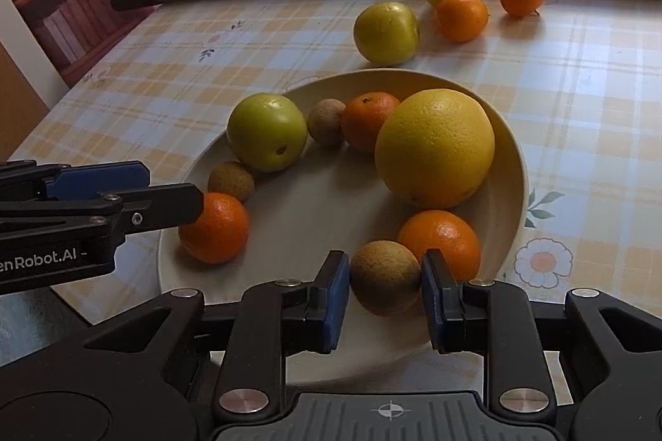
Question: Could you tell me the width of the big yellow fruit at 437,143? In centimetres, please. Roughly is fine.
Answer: 5 centimetres

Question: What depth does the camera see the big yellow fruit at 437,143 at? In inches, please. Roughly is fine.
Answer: 8 inches

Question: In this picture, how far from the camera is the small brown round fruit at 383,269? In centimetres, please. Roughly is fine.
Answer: 13 centimetres

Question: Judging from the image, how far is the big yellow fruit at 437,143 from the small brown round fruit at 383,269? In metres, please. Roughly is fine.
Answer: 0.09 metres

